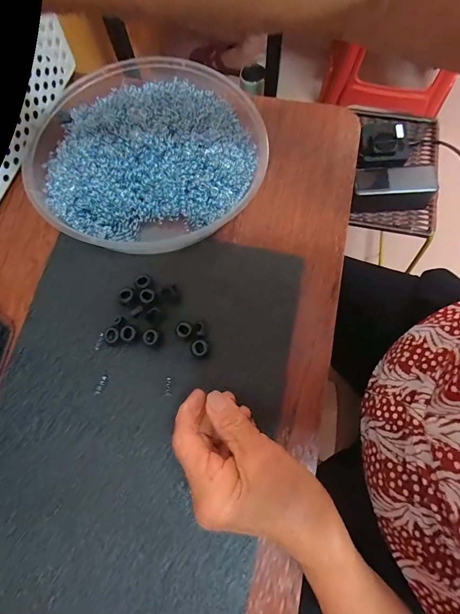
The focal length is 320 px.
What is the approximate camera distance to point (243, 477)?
188 mm

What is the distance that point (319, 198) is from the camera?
0.351 metres

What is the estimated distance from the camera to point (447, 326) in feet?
1.100

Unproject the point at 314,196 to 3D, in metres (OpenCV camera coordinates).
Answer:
(0.092, -0.120, 0.353)

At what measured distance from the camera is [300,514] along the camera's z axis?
0.626 feet

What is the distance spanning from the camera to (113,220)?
1.046ft

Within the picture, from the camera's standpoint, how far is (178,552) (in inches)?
9.88

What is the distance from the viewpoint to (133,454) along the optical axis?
0.269 m

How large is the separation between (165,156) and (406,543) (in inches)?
16.86

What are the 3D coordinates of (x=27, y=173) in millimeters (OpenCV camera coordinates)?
(-196, -130, 314)

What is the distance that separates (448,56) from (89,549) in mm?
406

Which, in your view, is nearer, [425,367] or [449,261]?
[425,367]

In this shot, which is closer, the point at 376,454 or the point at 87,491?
the point at 87,491

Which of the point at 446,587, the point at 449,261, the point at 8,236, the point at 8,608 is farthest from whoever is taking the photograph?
the point at 449,261

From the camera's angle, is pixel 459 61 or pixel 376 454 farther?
pixel 376 454

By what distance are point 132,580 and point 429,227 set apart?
61.4cm

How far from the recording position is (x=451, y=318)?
0.342 meters

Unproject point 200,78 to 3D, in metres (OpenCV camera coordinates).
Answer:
(-0.032, -0.248, 0.353)

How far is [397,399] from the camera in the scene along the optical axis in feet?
1.054

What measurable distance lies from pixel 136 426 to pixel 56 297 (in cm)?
14.3

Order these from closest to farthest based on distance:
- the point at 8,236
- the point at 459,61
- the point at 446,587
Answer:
the point at 459,61 → the point at 446,587 → the point at 8,236

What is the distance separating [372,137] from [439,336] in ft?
1.295

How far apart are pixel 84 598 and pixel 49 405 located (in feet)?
0.475
